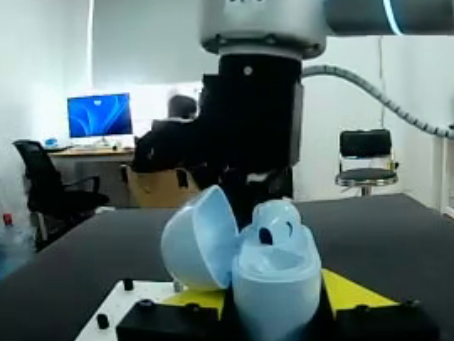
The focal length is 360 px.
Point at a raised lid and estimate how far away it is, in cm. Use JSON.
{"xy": [200, 239], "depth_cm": 10.9}
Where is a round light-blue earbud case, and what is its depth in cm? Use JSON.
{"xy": [269, 262], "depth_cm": 10.6}
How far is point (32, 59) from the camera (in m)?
2.304
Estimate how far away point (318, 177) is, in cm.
285.0
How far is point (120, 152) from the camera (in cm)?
222.8
